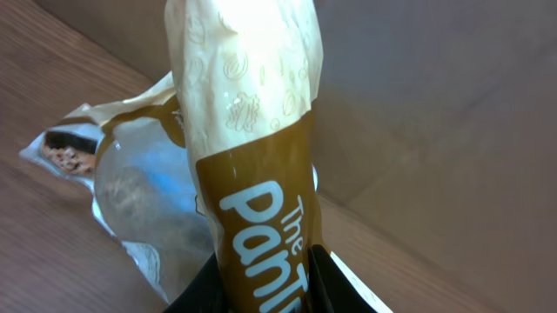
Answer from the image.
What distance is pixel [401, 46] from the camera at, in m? 0.206 m
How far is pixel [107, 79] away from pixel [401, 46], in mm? 305 mm
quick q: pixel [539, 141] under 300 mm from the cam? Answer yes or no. yes
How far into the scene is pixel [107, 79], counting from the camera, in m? 0.318 m
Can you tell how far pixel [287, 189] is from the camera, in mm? 64 mm
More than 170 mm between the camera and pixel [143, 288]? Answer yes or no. yes
